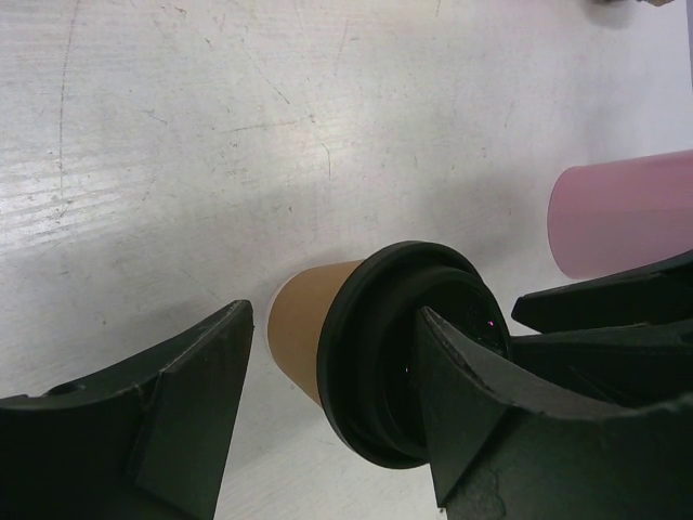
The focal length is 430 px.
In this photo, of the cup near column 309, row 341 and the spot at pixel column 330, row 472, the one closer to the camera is the cup near column 309, row 341.
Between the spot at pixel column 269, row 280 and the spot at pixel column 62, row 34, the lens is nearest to the spot at pixel column 62, row 34.
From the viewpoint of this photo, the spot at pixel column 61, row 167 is 177 mm away.
